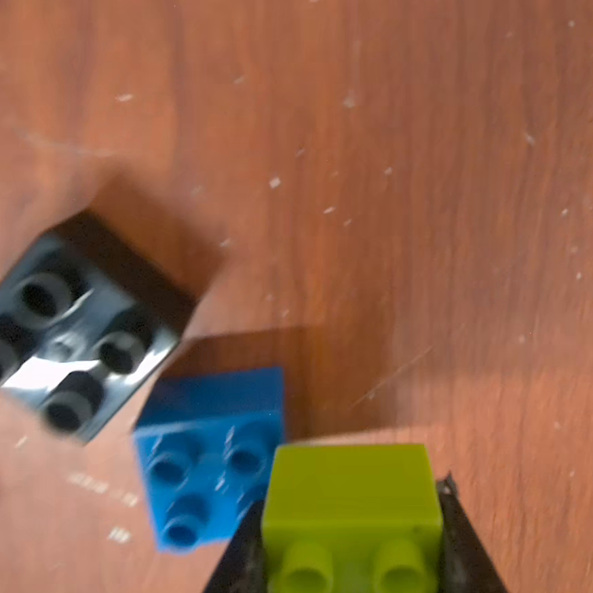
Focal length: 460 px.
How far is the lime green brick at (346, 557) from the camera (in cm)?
7.8
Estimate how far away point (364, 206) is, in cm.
10.6
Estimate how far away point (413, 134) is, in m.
0.103
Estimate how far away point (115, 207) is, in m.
0.099
